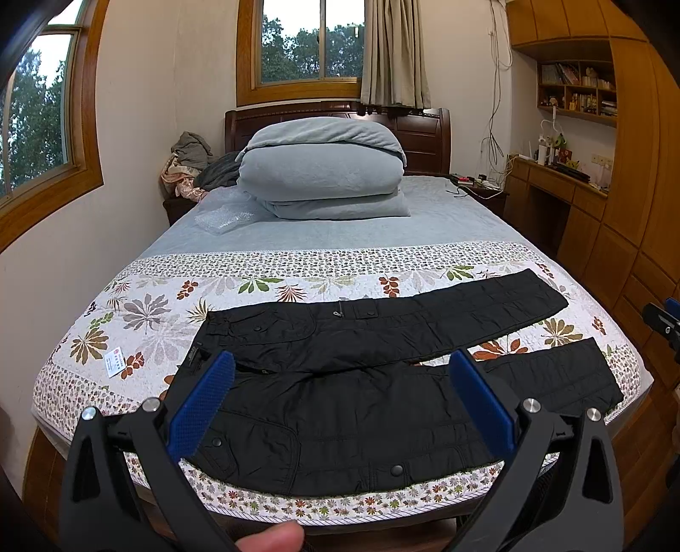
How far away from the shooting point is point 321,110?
1.71 meters

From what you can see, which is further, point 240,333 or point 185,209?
point 185,209

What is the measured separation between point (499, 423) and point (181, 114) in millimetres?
2539

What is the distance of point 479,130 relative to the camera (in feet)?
5.93

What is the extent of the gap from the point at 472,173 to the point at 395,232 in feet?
5.21

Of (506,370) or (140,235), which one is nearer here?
(506,370)

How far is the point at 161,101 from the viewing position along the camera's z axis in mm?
1319

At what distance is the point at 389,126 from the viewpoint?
1.78m

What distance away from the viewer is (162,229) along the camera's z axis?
1.70 metres

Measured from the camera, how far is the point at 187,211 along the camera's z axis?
5.535 ft

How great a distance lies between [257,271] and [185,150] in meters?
1.67

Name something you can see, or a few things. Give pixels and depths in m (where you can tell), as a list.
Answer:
- floral bedspread [162,314]: 0.563 m
- folded grey-blue duvet [323,174]: 0.995 m
- white label [114,361]

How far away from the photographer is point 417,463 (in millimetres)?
290

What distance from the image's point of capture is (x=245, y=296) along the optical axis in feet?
2.19

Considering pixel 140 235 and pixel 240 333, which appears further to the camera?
pixel 140 235

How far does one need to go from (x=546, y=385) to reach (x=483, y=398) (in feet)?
1.54

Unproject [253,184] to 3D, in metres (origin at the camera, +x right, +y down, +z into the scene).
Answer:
(-0.359, -0.388, 0.980)

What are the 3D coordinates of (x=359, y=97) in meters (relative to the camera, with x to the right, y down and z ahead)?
(0.141, -1.438, 1.694)
